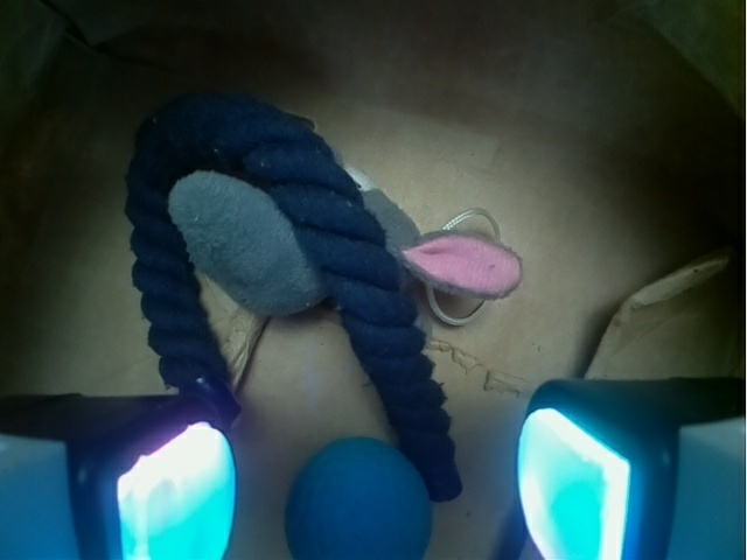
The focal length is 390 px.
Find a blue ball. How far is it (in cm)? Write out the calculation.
Pixel: (358, 499)
Endpoints: (288, 498), (428, 498)
Apparent span = 428 - 288 = 140 px
Actual span ~ 3.7 cm
Distance = focal length * actual span / apparent span = 390 * 3.7 / 140 = 10.3 cm
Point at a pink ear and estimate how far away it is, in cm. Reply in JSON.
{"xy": [468, 266], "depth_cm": 9.0}
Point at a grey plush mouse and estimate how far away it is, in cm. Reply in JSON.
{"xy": [241, 245], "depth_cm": 7.8}
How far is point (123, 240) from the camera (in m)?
0.129
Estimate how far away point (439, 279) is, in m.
0.091
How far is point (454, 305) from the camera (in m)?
0.124
